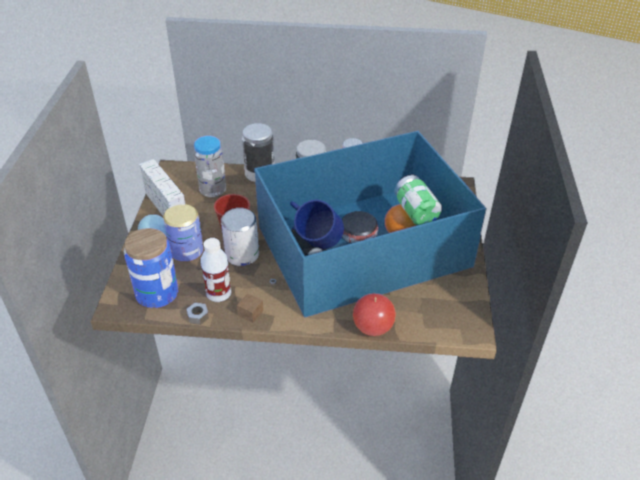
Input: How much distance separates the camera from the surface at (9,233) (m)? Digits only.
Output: 1.33
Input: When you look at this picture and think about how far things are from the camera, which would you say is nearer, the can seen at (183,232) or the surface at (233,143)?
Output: can seen at (183,232)
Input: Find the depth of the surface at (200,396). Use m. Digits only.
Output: 2.37
